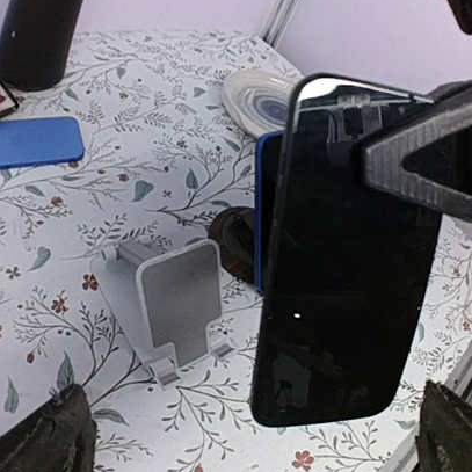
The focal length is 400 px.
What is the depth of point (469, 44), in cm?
54.7
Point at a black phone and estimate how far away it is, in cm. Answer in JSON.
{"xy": [346, 287], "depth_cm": 14.6}
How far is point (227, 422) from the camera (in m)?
0.275
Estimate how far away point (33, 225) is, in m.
0.318
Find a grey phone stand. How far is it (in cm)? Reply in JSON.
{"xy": [178, 307], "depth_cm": 26.0}
